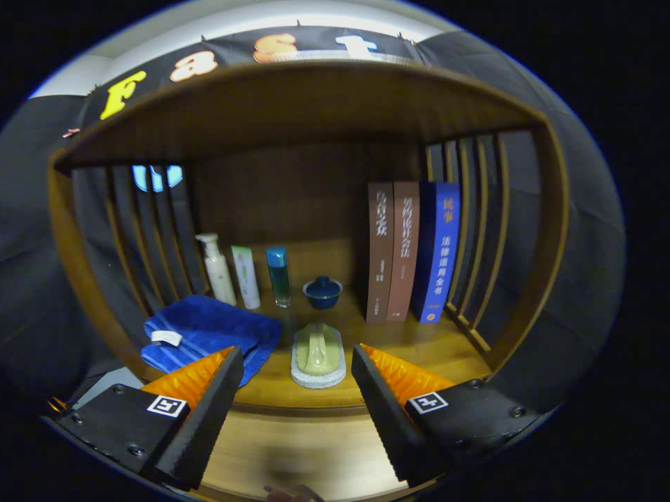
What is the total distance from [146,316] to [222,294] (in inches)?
7.15

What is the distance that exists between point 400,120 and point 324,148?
0.689ft

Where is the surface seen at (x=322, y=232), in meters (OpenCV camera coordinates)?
(-0.027, -0.046, 0.496)

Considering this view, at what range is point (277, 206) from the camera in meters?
0.472

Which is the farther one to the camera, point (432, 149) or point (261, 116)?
point (432, 149)

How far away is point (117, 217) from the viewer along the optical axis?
0.694ft

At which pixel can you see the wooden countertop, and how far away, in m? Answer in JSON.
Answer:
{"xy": [432, 348], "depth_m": 0.306}

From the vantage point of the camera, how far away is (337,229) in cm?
49.6

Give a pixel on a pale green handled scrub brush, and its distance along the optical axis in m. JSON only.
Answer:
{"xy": [318, 354], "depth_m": 0.257}

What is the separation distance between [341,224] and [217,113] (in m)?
0.359

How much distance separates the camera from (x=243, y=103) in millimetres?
164

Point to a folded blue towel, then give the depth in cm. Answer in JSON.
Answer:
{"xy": [209, 330], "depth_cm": 27.1}

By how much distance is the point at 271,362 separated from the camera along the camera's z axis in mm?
291

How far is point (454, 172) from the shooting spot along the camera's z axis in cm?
35.8

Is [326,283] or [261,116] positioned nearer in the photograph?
[261,116]

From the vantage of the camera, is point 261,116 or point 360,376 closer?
point 360,376

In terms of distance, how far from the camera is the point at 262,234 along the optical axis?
491 mm

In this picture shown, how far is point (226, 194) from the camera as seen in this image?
17.86 inches

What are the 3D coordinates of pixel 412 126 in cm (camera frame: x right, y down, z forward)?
(12.9, -22.1, 29.1)

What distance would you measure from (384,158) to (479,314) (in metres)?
0.387
